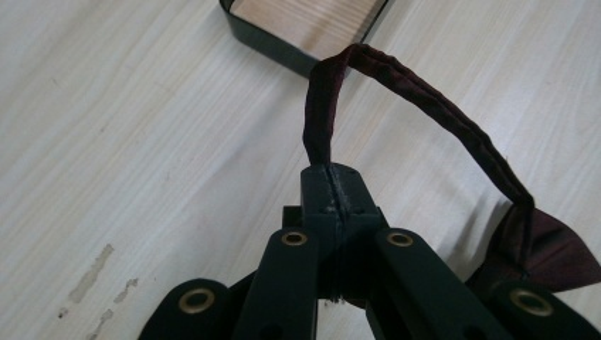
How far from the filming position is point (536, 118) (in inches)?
8.38

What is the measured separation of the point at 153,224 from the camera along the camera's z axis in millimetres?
197

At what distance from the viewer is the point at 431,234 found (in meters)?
0.197

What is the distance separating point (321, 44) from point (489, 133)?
13.2 centimetres

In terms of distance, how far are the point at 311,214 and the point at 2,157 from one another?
238mm

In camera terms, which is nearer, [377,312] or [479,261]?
[377,312]

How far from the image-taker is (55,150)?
20.6 centimetres

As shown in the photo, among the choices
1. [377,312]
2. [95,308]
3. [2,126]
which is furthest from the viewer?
[2,126]

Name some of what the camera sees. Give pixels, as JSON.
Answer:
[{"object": "maroon band", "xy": [421, 95]}]

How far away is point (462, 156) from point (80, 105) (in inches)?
10.46

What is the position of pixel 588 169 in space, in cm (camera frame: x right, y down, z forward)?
(19.4, -0.1, 20.6)

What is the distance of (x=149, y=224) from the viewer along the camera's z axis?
7.76 inches

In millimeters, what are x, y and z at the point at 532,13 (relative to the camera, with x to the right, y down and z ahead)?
(174, -118, 229)

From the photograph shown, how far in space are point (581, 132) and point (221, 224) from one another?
9.95 inches

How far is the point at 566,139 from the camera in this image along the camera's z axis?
210 mm

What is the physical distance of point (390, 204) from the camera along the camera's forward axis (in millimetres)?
200

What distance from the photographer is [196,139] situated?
20.8 cm

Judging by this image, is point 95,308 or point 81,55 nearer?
point 95,308
